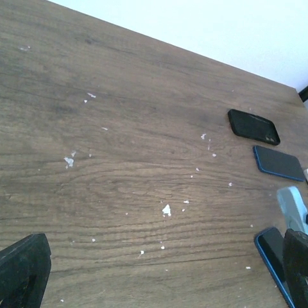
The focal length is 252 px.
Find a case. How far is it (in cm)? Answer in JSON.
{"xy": [294, 209], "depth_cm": 38.9}
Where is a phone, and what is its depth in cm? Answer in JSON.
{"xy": [271, 253], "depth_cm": 44.5}
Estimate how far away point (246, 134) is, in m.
0.59
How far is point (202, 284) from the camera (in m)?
0.36
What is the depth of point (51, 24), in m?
0.48
